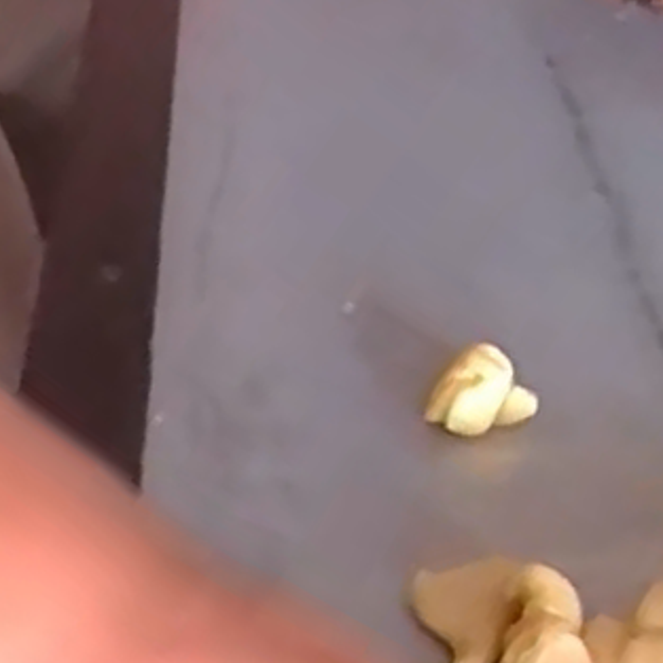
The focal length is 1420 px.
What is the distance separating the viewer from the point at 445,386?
388 millimetres

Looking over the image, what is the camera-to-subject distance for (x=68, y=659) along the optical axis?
8.46 inches

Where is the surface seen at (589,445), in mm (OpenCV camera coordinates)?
(73, 32, 403)

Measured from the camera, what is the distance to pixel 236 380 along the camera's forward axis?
0.41m

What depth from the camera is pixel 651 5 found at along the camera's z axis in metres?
0.64

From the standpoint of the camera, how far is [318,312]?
43.2 centimetres

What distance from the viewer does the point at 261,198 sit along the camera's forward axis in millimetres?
472

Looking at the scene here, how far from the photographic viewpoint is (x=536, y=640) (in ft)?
1.03

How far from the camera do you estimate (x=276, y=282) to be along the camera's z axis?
44.2 cm

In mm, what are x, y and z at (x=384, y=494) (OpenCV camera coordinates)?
(14, 44, 387)

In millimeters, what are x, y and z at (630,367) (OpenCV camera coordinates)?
(92, 11, 434)

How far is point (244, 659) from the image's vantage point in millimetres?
216

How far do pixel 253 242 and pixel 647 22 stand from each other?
27.1 centimetres
